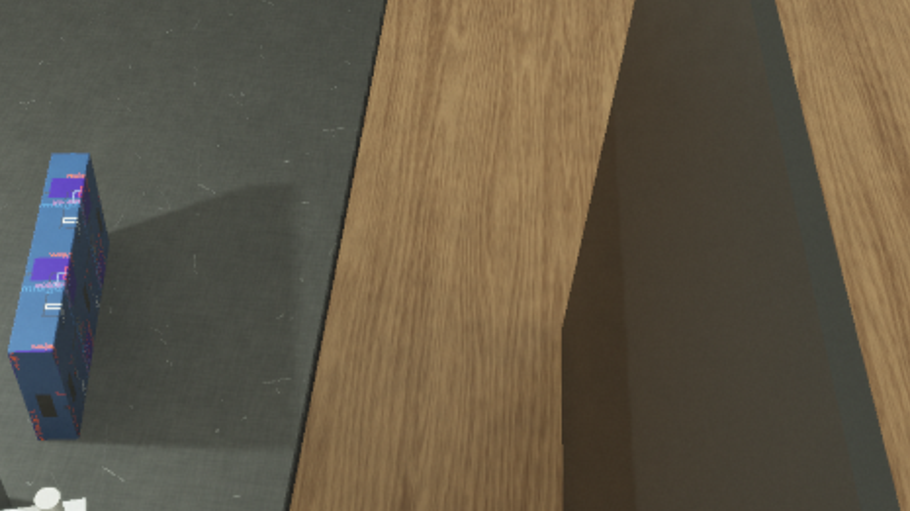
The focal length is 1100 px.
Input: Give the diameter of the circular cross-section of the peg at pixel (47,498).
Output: 0.7 inches
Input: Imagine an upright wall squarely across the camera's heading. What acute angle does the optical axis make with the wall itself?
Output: 44 degrees
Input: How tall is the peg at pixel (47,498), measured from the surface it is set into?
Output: 1.5 inches
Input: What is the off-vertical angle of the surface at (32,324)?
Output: 90 degrees
